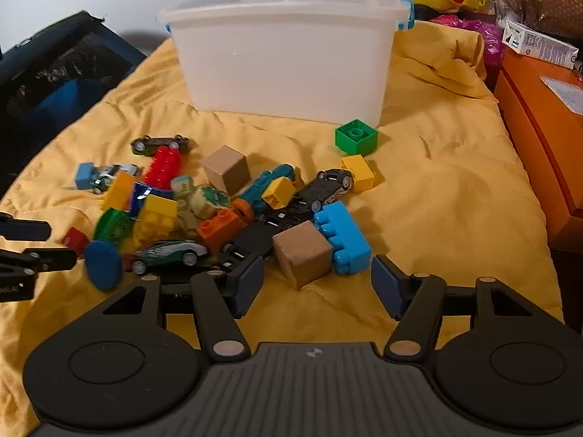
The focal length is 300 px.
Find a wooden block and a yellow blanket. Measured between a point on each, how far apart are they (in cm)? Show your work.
Wooden block: pixel (303, 252), depth ≈ 19.0 cm
Yellow blanket: pixel (453, 209), depth ≈ 24.0 cm
Difference across the image ≈ 12.8 cm
Depth difference = 24.0 - 19.0 = 5.0 cm
Total distance = √(difference across the image² + depth difference²) = √(12.8² + 5.0²) = 13.7 cm
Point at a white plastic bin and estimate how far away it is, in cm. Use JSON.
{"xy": [285, 48], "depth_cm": 27.1}
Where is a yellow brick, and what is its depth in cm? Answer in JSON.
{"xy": [357, 165], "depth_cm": 26.8}
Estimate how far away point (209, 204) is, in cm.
22.3
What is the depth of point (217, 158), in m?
0.257
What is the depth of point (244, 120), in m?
0.339
